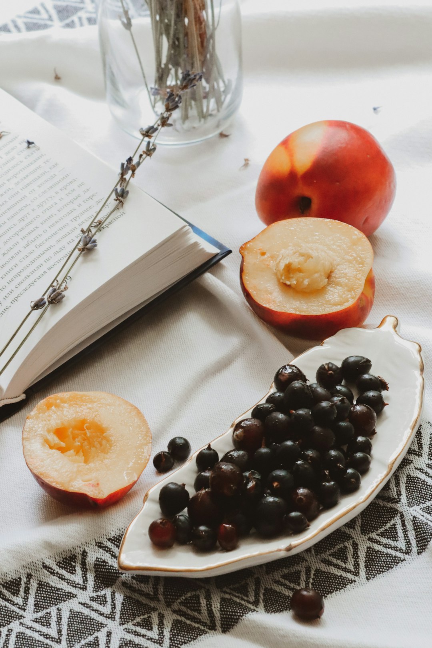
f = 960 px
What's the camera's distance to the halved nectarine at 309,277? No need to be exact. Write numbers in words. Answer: eighteen inches
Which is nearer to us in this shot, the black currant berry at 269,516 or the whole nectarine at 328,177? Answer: the black currant berry
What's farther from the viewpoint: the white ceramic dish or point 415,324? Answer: point 415,324
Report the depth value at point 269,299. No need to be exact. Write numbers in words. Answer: eighteen inches
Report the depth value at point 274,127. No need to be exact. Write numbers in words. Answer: twenty-four inches
